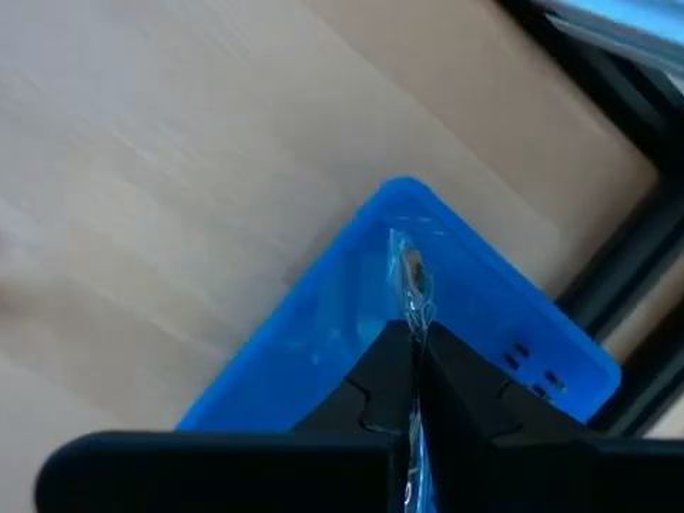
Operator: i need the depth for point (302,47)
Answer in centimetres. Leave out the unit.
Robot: 17.7
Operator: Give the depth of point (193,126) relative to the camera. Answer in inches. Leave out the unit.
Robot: 7.1
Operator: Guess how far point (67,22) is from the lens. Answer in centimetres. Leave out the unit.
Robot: 16.8
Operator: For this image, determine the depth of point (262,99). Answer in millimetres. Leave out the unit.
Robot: 180
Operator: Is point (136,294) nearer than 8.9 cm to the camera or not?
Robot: No
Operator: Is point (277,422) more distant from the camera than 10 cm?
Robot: Yes
